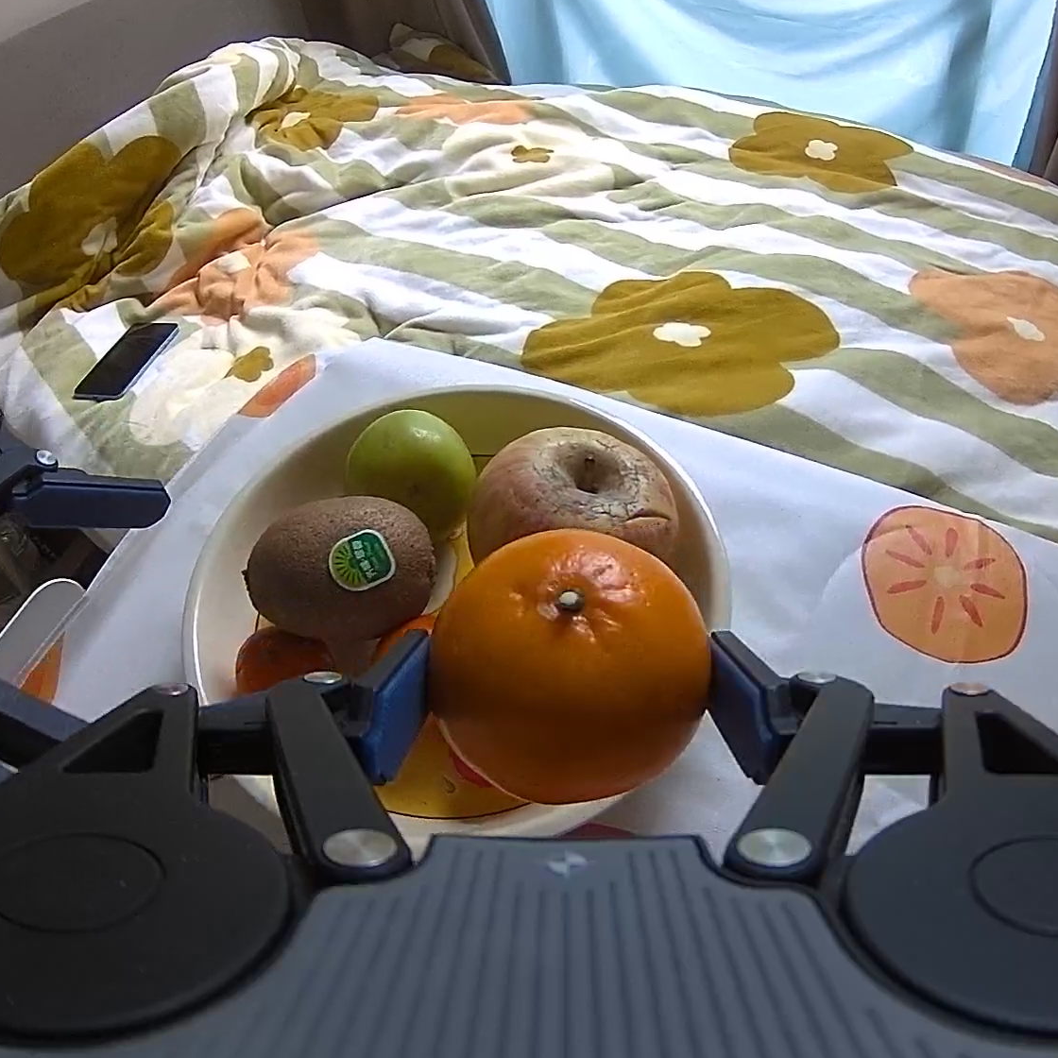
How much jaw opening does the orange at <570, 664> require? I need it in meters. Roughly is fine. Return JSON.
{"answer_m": 0.05}

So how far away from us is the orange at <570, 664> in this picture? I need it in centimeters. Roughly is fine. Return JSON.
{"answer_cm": 11}

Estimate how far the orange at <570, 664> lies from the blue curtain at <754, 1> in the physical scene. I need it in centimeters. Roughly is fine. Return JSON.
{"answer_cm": 150}

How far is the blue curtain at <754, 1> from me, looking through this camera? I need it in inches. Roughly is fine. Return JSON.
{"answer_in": 45}

